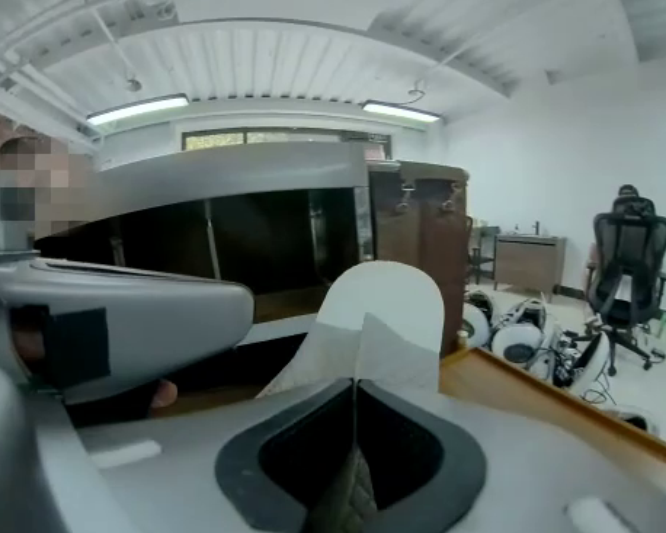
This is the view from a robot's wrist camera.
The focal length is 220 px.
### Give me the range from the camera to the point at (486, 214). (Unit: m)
2.798

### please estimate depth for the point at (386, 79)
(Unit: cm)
232.9

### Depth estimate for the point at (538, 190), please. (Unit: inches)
78.7

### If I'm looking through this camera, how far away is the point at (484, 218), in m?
2.836

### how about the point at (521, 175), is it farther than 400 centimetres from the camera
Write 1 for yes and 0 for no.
0

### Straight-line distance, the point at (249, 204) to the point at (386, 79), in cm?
293.4

